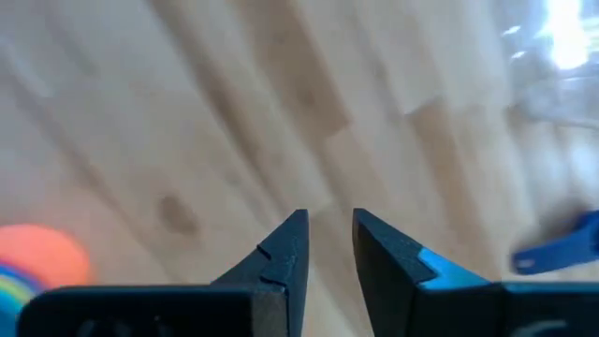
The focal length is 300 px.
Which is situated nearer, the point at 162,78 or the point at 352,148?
the point at 162,78

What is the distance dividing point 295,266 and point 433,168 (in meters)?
0.239

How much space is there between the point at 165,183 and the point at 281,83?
4.38 inches

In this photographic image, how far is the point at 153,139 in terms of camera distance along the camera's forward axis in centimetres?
20.9

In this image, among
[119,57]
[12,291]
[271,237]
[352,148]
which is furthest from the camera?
[352,148]

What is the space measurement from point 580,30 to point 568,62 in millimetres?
30

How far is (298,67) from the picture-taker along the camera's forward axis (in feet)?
0.739

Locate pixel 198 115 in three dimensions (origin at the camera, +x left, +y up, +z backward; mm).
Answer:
(75, 38, -214)

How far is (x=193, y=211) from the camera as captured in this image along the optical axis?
225 mm

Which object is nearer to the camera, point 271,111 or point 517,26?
point 271,111

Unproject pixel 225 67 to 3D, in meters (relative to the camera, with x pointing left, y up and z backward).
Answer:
(0.056, 0.071, -0.212)

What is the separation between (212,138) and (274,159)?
48 mm

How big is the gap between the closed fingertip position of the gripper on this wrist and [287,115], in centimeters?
13.7

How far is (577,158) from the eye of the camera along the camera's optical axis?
0.314 m

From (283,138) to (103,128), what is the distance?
0.122 m

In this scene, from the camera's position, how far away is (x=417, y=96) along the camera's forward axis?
0.835 ft

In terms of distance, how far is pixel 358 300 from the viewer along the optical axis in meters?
0.279

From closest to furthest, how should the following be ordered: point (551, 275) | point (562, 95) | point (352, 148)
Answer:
point (352, 148)
point (562, 95)
point (551, 275)

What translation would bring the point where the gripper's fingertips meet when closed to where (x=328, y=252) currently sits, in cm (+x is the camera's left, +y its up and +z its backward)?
(-0.9, -5.3, -15.2)

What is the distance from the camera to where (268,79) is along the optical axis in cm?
22.1

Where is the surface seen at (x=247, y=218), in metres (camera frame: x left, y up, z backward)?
(0.045, -0.038, -0.237)

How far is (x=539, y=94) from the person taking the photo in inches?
11.25

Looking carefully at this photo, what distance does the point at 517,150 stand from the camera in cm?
29.2

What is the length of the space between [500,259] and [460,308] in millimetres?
332

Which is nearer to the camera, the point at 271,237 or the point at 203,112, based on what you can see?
the point at 271,237

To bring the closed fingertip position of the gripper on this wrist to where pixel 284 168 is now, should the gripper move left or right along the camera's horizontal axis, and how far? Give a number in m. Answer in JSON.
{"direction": "left", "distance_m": 0.027}

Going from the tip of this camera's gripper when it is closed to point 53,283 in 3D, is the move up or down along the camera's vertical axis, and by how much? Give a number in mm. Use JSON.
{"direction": "down", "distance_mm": 44}
